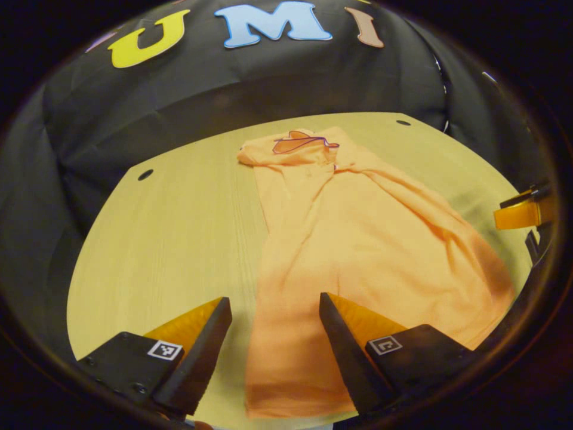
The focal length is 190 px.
**Any idea how far the spot at pixel (141, 257) is from the spot at pixel (322, 359), in cm? Roughly is fine. Tell me briefly.**
I'd say 30cm.

**Any idea how far the spot at pixel (142, 117) is from the spot at pixel (372, 108), in cm? Roughly is fine. Tell me briefly.**
I'd say 91cm.

**Any idea how far the spot at pixel (239, 278) is from the spot at pixel (345, 252), in cm? Roughly is fine. Tell me briefly.**
I'd say 13cm.

**Give me the depth of the spot at pixel (239, 278). Measure in cm. Roughly is fine. Tell me briefly.**
It's about 20cm away.

**Say the depth of the spot at pixel (372, 108). Measure in cm. Roughly is fine. Tell me briefly.**
Looks like 63cm.

